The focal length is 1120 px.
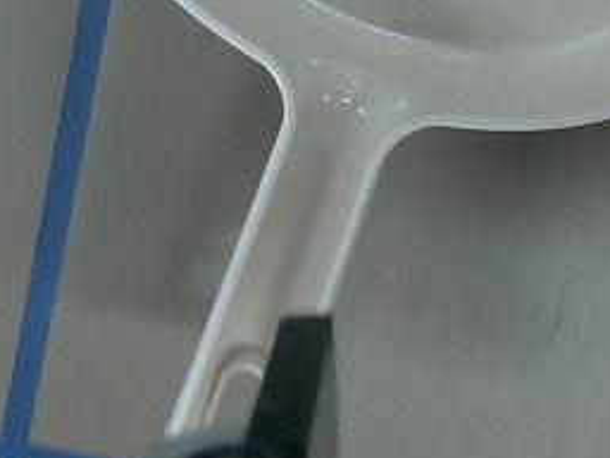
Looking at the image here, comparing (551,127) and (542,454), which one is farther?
(542,454)

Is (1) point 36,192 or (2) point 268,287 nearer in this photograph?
(2) point 268,287

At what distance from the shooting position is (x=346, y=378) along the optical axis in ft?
1.315

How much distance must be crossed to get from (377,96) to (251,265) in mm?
65

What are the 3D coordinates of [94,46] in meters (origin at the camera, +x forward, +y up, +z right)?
(0.375, 0.061, -0.070)

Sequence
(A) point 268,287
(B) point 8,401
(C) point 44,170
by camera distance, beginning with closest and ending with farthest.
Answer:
(A) point 268,287
(C) point 44,170
(B) point 8,401

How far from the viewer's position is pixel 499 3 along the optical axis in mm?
354

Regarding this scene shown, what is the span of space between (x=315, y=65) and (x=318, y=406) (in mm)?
222

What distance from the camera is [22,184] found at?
39.0 cm

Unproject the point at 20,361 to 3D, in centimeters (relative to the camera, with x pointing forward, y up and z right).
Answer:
(40.9, -4.5, -9.8)

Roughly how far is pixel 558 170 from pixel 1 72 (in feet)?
0.621

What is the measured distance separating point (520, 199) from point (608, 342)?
6.1 cm

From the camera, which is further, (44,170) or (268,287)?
(44,170)

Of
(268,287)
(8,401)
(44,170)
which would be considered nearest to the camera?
(268,287)

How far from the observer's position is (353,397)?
0.403 m

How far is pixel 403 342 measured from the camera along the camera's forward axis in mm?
395

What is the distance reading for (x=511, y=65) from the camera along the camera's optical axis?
0.356 metres

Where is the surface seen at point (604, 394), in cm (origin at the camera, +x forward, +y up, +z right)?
(39.5, -5.9, 10.6)

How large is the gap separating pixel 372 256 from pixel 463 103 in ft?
0.228

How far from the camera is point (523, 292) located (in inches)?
15.21

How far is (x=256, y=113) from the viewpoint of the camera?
37.6 cm

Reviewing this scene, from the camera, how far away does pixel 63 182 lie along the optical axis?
1.277 ft

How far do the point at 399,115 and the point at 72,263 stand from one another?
13.2 cm
